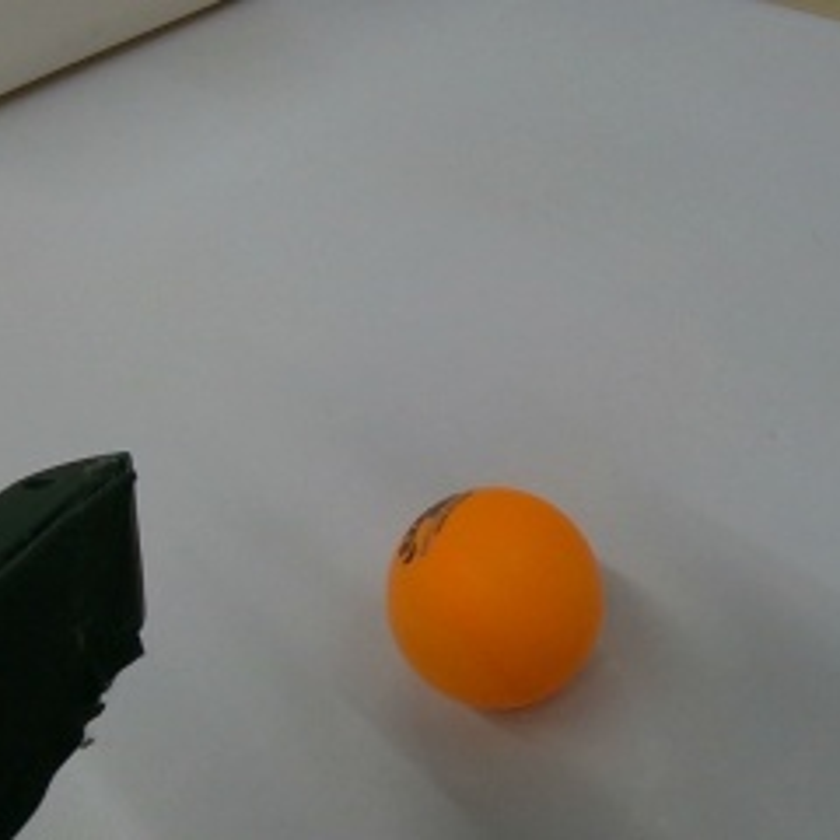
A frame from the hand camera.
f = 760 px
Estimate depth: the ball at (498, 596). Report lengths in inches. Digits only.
5.0
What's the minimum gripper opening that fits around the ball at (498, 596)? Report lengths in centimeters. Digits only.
3.8
